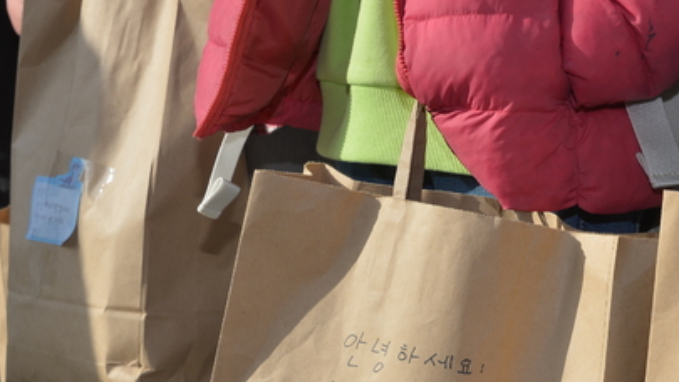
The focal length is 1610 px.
(1) What distance is the blue paper tag on bag from the camera at? A rough figure will do.
Solution: about 184 cm
(2) Find the distance between pixel x=371, y=141 and the camera. A rough figure will do.
Solution: about 160 cm
(3) Estimate the distance between the camera and pixel x=507, y=103. A rough figure will do.
Solution: about 146 cm
(4) Pixel x=66, y=374: less than 300 cm from camera? (yes/no)
Solution: yes
